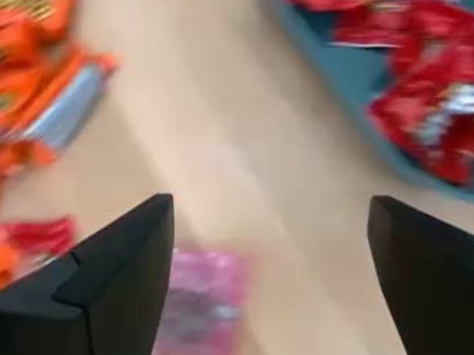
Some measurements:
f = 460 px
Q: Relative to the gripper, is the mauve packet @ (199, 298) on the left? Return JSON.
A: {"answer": true}
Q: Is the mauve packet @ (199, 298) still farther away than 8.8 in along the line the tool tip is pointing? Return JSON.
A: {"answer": false}
